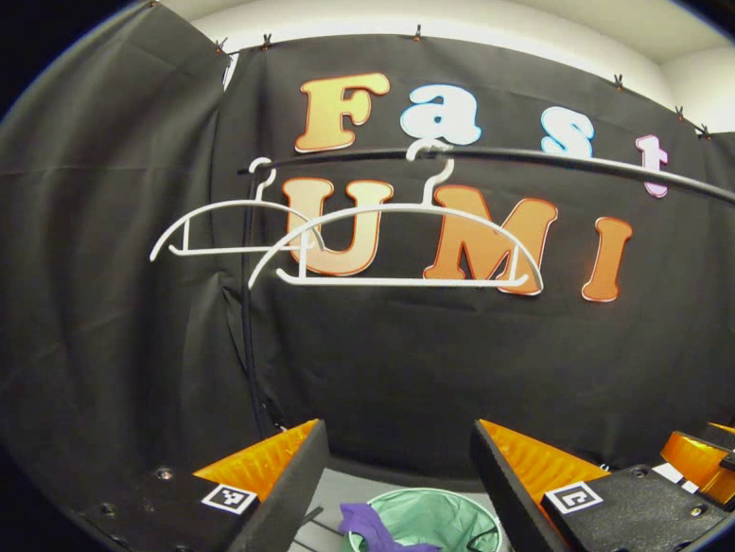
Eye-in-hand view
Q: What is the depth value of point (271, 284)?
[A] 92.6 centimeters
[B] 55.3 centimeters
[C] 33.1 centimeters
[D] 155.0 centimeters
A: A
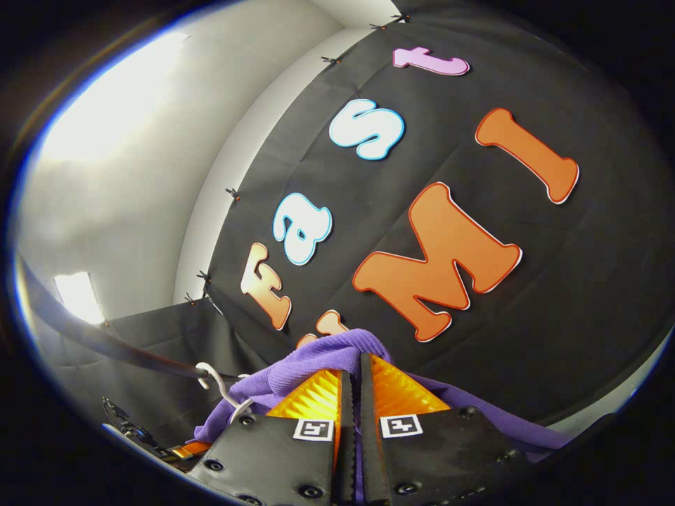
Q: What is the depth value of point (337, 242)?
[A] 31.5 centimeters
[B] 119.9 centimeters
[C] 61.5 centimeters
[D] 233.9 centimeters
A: C
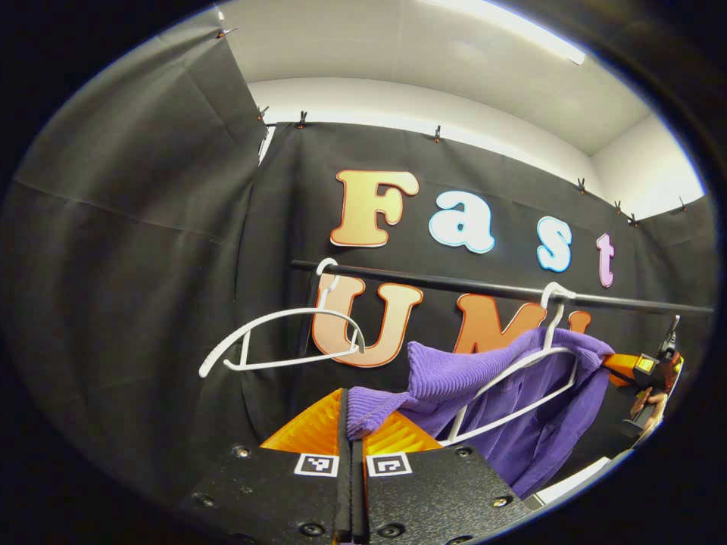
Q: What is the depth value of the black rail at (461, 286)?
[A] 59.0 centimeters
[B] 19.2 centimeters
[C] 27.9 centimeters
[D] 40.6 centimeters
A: C
